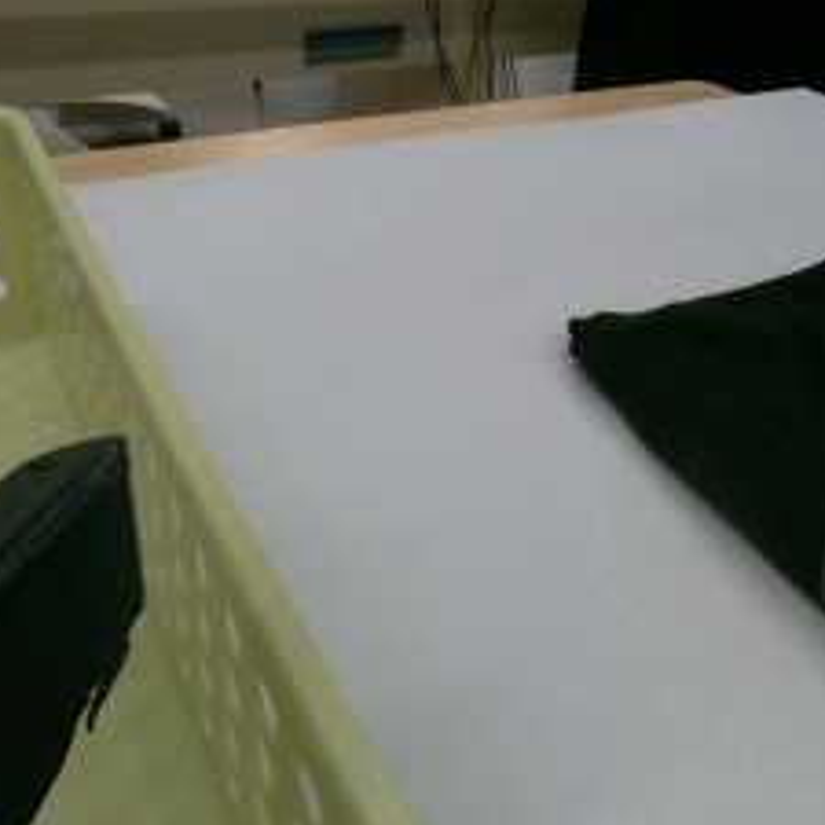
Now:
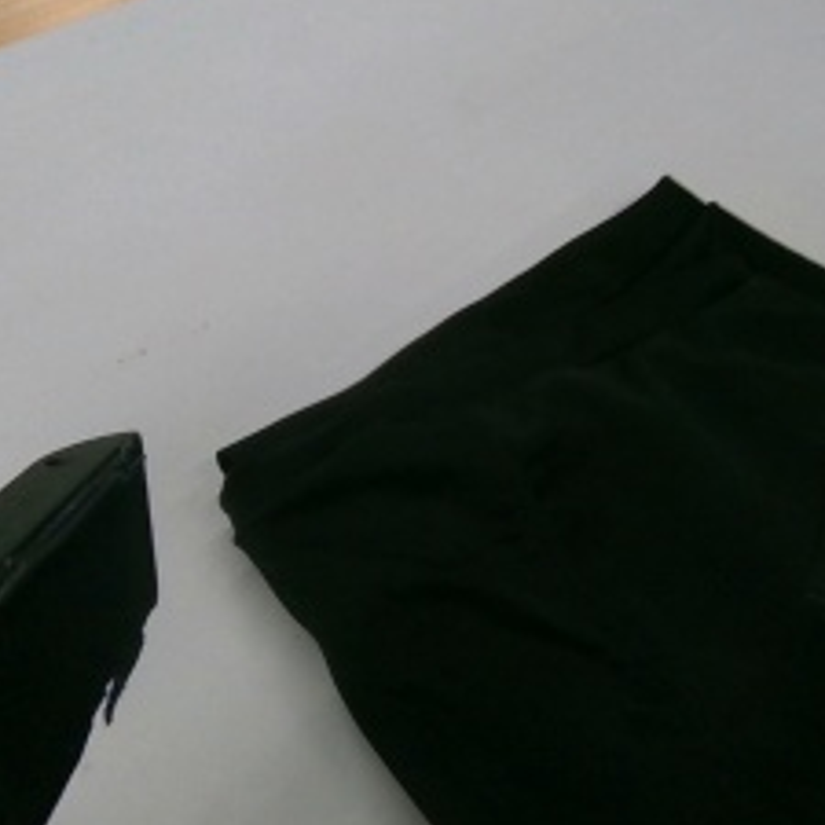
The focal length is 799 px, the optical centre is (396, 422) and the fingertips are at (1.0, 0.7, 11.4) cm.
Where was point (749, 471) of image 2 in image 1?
out of view
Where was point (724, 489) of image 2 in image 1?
out of view
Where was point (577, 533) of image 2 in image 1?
[781, 385]
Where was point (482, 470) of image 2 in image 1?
[729, 344]
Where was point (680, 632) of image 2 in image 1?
out of view
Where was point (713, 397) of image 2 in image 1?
out of view
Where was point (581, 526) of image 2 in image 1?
[783, 382]
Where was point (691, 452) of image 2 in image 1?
out of view
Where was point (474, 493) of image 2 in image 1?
[724, 355]
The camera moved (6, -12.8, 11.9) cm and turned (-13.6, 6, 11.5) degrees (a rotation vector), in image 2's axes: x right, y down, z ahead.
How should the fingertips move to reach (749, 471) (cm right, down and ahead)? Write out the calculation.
Same point in image 1: out of view, so can't triangulate
Estimated depth ≈ 17.5 cm
Right of the camera = (x − centre x) × depth ÷ focal length = (749 − 396) × 17.5 ÷ 799 = 7.7 cm
Down from the camera = (y − centre y) × depth ÷ focal length = (471 − 422) × 17.5 ÷ 799 = 1.1 cm
From the fingertips = (right, down, depth) − fingertips = (7.7, 1.1, 17.5) − (1.0, 0.7, 11.4) = (6.7, 0.4, 6.1) cm
Between the fingers? no
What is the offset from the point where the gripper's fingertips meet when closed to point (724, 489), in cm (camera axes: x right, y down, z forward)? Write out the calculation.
Same point in image 1: out of view, so can't triangulate
Estimated depth ≈ 17.0 cm
Right of the camera = (x − centre x) × depth ÷ focal length = (724 − 396) × 17.0 ÷ 799 = 7.0 cm
Down from the camera = (y − centre y) × depth ÷ focal length = (489 − 422) × 17.0 ÷ 799 = 1.4 cm
From the fingertips = (right, down, depth) − fingertips = (7.0, 1.4, 17.0) − (1.0, 0.7, 11.4) = (6.0, 0.7, 5.6) cm
Between the fingers? no
